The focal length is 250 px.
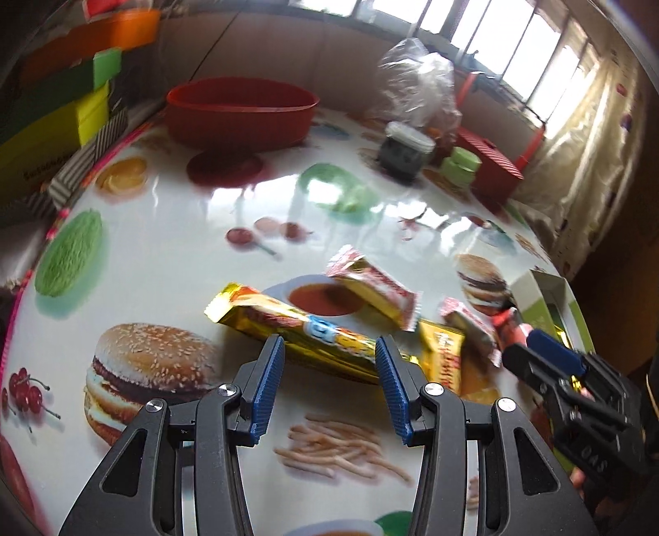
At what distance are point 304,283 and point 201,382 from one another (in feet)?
0.309

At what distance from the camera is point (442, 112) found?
1.130 feet

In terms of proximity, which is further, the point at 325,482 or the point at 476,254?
the point at 476,254

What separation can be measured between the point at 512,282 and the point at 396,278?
0.187 meters

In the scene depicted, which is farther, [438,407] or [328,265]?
[328,265]

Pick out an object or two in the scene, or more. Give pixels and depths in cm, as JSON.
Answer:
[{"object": "red-white wafer pack", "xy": [375, 289], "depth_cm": 16.8}, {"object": "long golden bar", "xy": [297, 330], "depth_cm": 12.9}, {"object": "yellow pack", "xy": [443, 359], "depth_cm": 14.7}]

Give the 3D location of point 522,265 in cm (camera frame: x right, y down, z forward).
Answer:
(29.6, -1.8, 29.9)

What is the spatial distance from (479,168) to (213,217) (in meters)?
0.456

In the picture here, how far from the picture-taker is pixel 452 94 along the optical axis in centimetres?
33.2

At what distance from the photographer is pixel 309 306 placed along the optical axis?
0.546 feet

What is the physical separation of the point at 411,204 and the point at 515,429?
0.270 meters

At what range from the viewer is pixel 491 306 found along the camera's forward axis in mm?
220

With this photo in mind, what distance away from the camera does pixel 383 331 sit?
0.170 meters

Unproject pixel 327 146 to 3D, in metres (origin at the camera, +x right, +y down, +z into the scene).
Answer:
(0.000, -0.181, 0.318)

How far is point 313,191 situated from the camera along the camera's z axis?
24.2 cm

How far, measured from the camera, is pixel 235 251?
17.5cm

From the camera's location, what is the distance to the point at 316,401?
132mm

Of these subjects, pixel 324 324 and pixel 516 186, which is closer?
pixel 324 324
